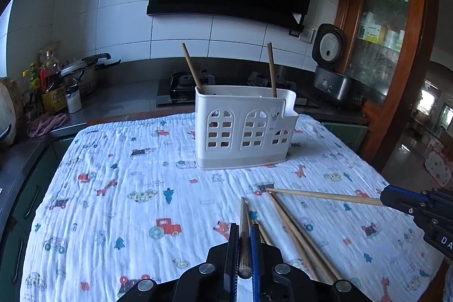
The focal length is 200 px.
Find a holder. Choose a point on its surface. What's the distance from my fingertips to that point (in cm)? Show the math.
Where the fingertips would meet: at (244, 231), depth ≈ 13.1 cm
Holder: at (243, 126), depth ≈ 32.8 cm
Forward = object depth − fingertip depth = 32.8 − 13.1 = 19.7 cm
Right of the fingertips ≈ -0.3 cm
Down from the fingertips ≈ -12.5 cm
Total distance = √(forward² + right² + down²) = √(19.7² + (-0.3)² + (-12.5)²) = 23.3 cm
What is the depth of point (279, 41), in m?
1.014
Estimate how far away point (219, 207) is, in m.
0.299
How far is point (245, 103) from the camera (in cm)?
29.8
